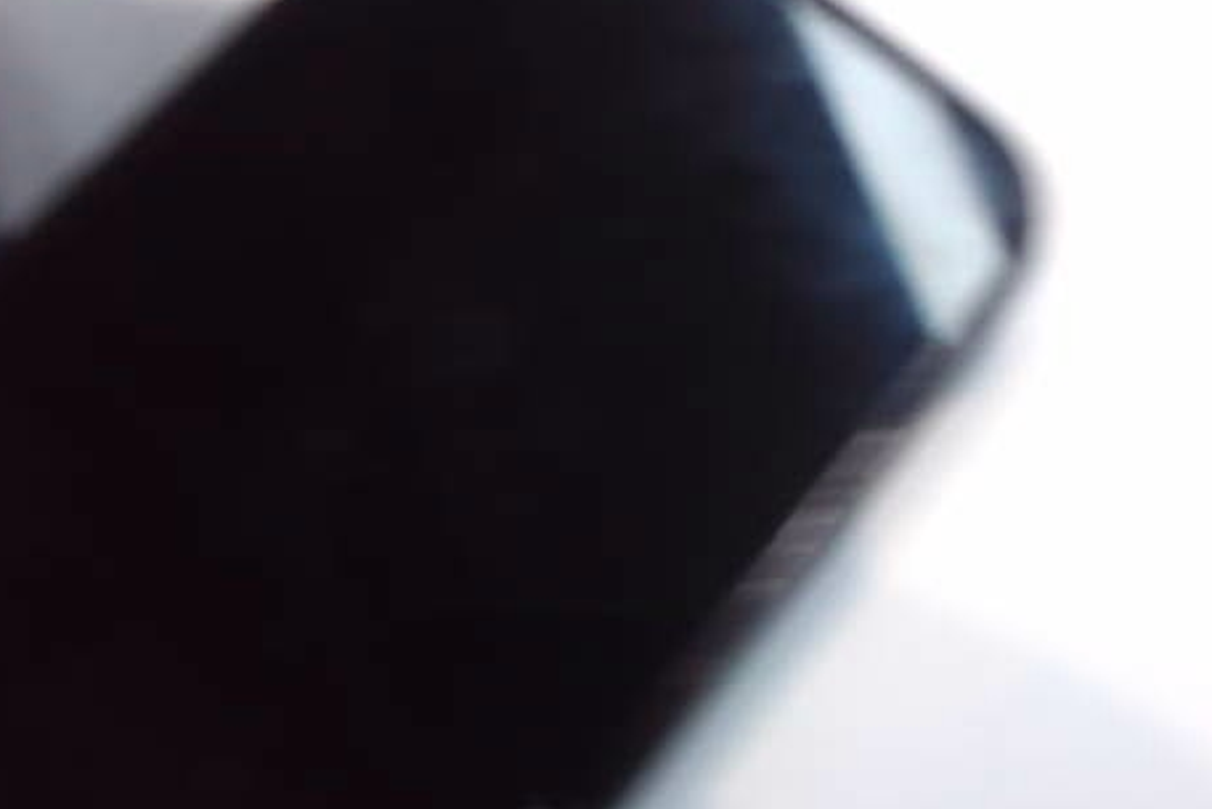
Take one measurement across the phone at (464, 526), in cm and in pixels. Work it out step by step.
Physical size ≈ 8.7 cm
Edges: (95, 171), (670, 724)
Size in pixels = √((670 - 95)² + (724 - 171)²) = 798 px
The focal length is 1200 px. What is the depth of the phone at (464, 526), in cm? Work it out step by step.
Distance from the camera = focal length · physical size / size in pixels = 1200 · 8.7 / 798 = 13.1 cm
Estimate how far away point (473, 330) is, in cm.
12.4
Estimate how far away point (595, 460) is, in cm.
12.0
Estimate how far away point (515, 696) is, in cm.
11.4
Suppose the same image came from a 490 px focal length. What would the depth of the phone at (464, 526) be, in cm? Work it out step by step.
Distance from the camera = focal length · physical size / size in pixels = 490 · 8.7 / 798 = 5.3 cm
